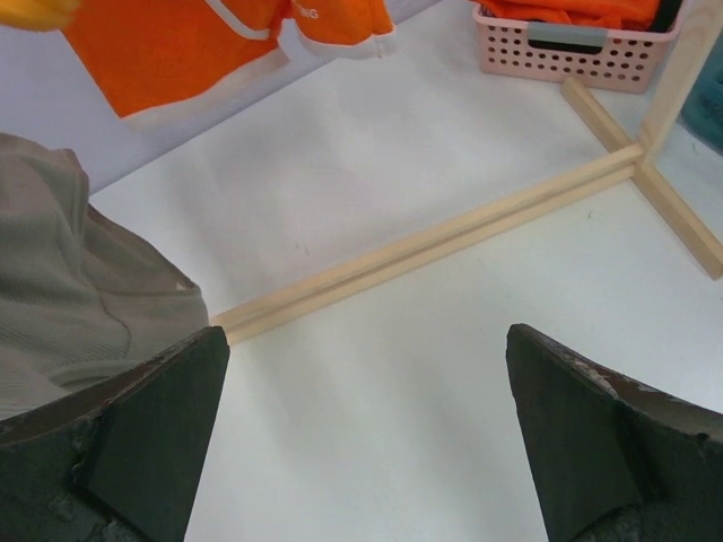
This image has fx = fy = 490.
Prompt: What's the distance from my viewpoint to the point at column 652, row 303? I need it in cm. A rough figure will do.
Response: ~44 centimetres

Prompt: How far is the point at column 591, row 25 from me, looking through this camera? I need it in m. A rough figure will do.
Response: ~0.50 metres

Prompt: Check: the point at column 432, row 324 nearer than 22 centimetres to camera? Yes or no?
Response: no

